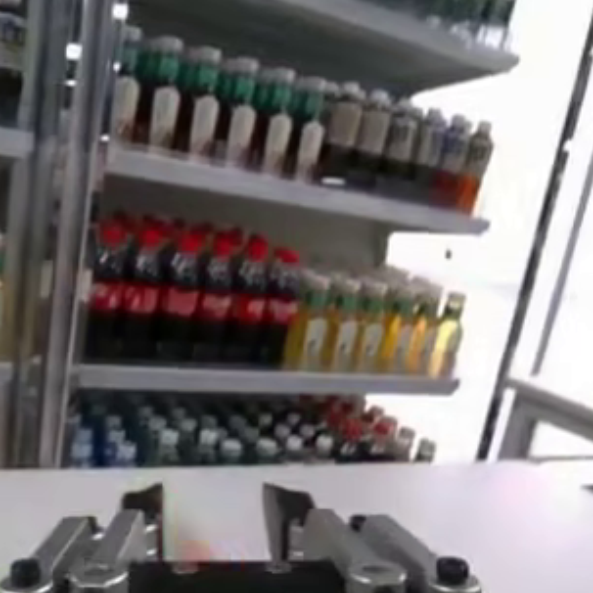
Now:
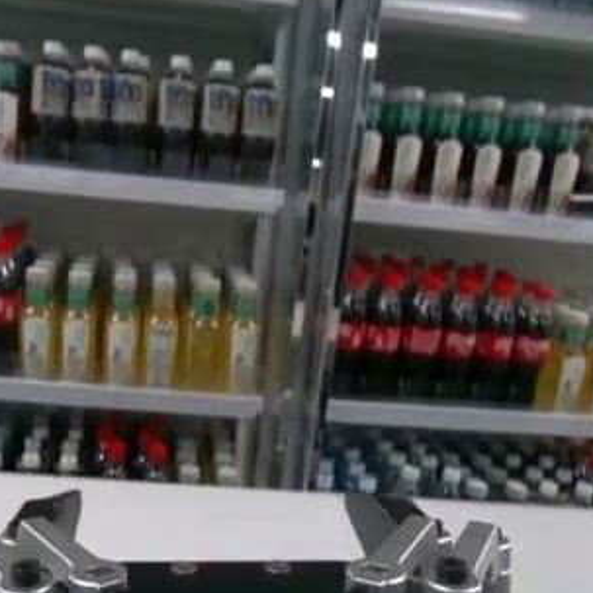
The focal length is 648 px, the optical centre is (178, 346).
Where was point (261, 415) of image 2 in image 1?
[14, 383]
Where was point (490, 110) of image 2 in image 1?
[245, 71]
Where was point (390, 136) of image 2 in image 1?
[148, 85]
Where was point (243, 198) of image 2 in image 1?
out of view
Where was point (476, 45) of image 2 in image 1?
[233, 5]
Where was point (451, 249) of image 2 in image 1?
[208, 211]
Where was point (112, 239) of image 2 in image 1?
out of view
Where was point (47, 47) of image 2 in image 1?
out of view
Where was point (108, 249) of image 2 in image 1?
out of view
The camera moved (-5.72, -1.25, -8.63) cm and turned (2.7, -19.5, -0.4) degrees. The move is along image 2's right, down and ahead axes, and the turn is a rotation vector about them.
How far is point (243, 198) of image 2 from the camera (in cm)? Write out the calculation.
In image 1: out of view, so can't triangulate
Depth ≈ 107.9 cm
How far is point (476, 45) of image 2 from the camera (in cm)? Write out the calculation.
In image 1: (233, 5)
Lens distortion: small
With the camera's turn undone = (233, 5) rotated by (-2.7, 19.5, 0.4) degrees = (469, 15)
Parallax in y = 15 - 45 = -30 px
Pixels from centre = 15 - 346 = -331 px
Depth = (focal length * move down - pixels from centre * move ahead) / parallax = (648 * (-1.25) - (-331) * (-8.63)) / (-30) = (-810 - 2856.53) / (-30) = -3666.53 / (-30) = 122.2 cm
